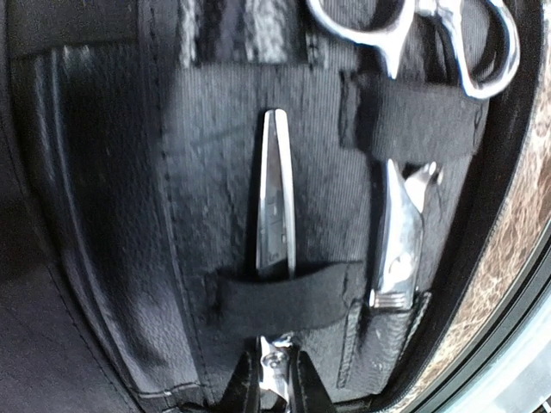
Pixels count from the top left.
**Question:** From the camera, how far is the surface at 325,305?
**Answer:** 74 millimeters

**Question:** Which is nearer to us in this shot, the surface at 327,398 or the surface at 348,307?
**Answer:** the surface at 327,398

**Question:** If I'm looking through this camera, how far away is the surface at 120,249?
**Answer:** 66 millimeters

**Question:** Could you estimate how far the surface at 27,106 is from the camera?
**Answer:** 46 millimeters

